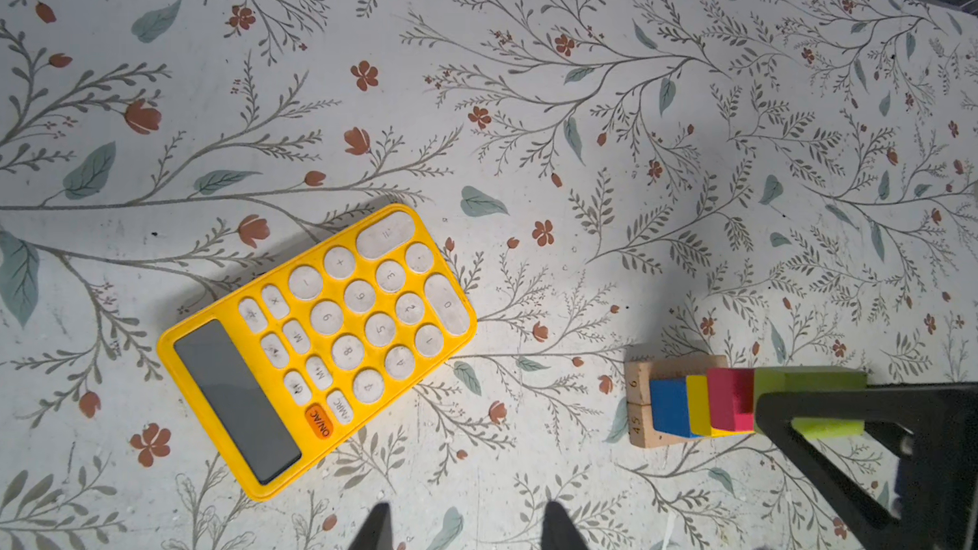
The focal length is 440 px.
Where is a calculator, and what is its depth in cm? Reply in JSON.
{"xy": [289, 363], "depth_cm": 21.4}
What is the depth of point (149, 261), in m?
0.215
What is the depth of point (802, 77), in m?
0.395
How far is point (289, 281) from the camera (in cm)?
21.9
